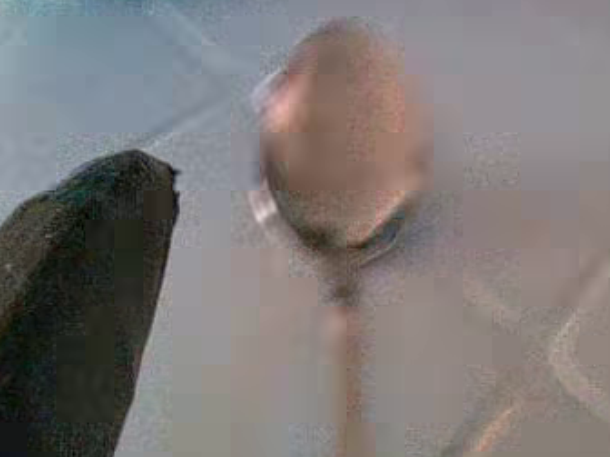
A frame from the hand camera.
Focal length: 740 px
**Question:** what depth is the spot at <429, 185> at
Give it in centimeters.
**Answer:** 19 centimeters

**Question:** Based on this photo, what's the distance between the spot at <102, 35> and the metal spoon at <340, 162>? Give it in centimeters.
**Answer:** 10 centimeters

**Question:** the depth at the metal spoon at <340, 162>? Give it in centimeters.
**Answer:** 17 centimeters

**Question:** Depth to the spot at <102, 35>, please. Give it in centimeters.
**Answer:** 23 centimeters

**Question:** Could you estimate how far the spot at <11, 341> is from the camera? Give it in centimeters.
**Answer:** 6 centimeters

